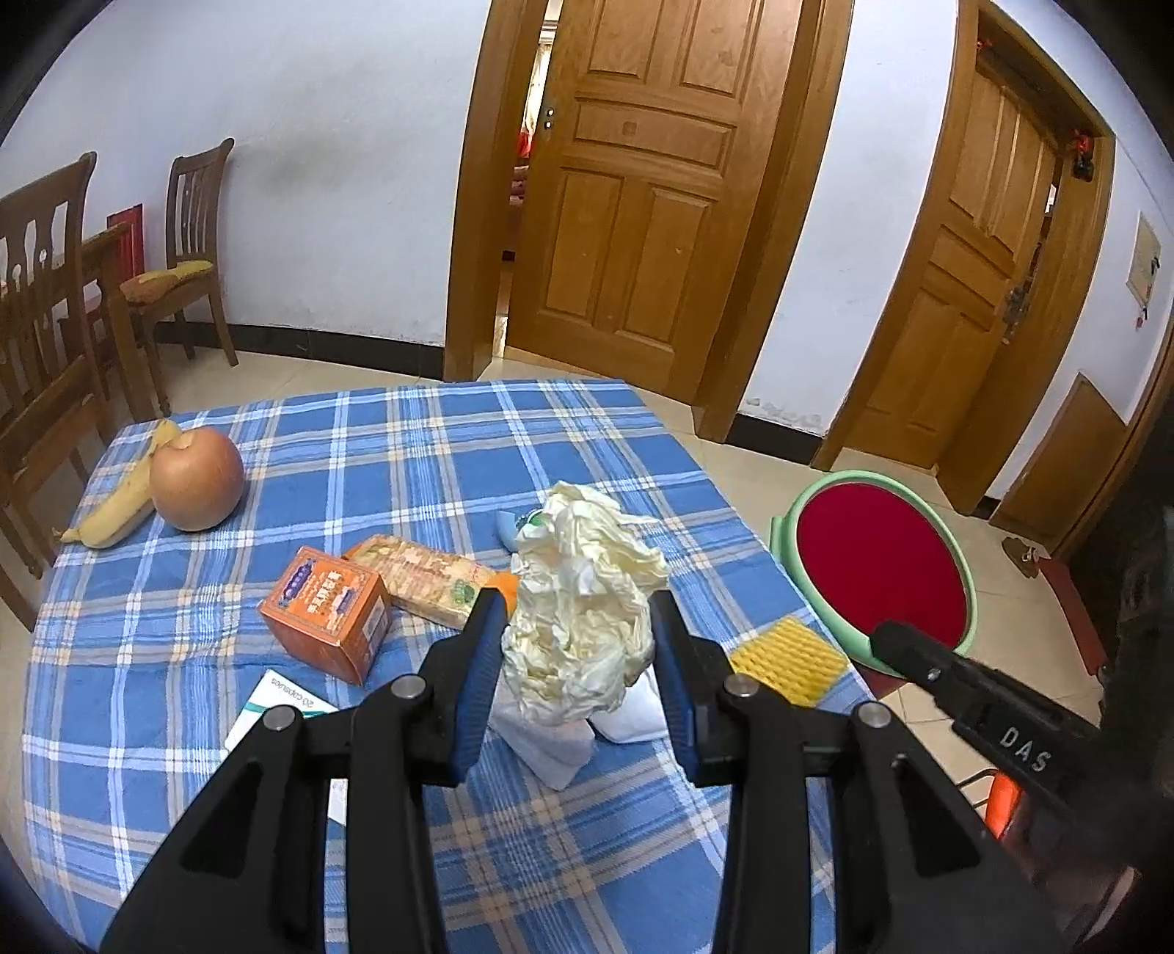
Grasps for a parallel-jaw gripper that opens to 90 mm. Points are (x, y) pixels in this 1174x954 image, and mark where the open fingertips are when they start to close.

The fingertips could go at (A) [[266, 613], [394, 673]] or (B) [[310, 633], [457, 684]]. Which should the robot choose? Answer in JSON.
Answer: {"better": "A", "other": "finger_hits_object"}

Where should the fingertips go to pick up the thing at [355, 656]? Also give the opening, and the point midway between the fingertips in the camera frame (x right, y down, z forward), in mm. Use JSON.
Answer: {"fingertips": [[262, 624], [404, 645]], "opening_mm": 82, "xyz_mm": [-128, 76, 194]}

